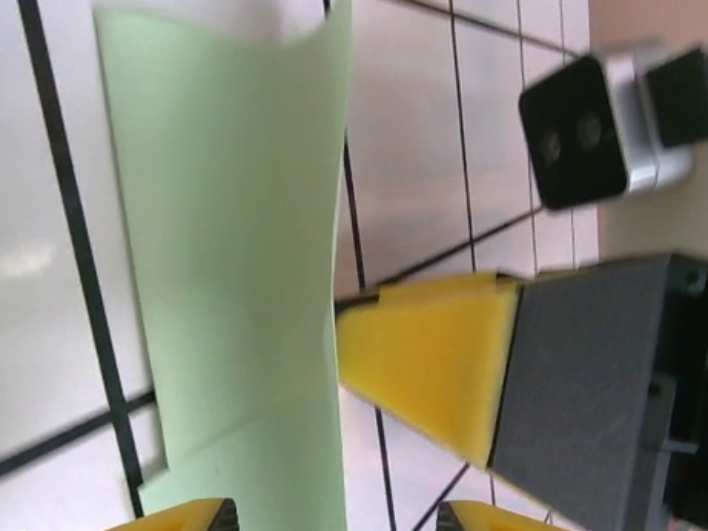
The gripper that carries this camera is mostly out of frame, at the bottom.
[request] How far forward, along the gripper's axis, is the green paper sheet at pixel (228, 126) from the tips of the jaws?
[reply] Approximately 8.5 cm.
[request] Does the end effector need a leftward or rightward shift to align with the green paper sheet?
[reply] Left.
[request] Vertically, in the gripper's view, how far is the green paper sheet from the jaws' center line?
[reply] Up by 4.5 cm.
